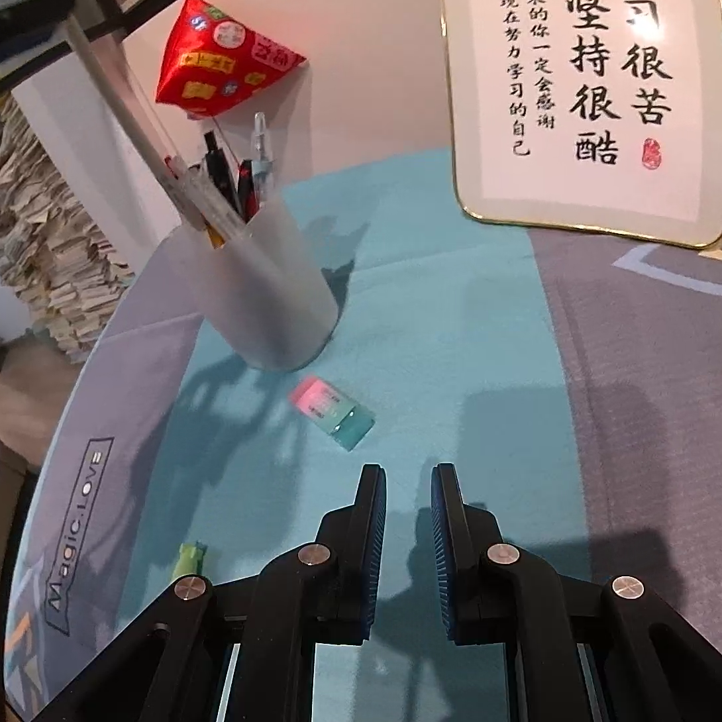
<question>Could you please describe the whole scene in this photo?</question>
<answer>A black two-fingered gripper reaches over a table covered with a blue and grey-purple cloth. A small pink and teal object lies ahead of it, near a pale cup holding pens and other items. Behind them are a shiny red packet and a gold-edged sign with Chinese writing, and a pile of papers or similar items is visible off to the left.</answer>
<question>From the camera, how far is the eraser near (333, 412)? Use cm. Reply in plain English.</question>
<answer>Its depth is about 20.1cm.</answer>
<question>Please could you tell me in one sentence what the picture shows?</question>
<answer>The picture shows a black gripper over a table with a pen holder, a small pink and teal item, and a framed sign with Chinese characters.</answer>
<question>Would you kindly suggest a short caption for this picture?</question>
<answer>Robot gripper above a cloth-covered desk</answer>
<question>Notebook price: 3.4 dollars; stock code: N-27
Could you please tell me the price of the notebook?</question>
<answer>The notebook costs 3.4 dollars.</answer>
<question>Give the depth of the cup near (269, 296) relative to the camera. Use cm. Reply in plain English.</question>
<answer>The camera is 19.8cm from the cup near (269, 296).</answer>
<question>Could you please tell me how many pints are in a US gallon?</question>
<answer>There are 8 pints in a US gallon.</answer>
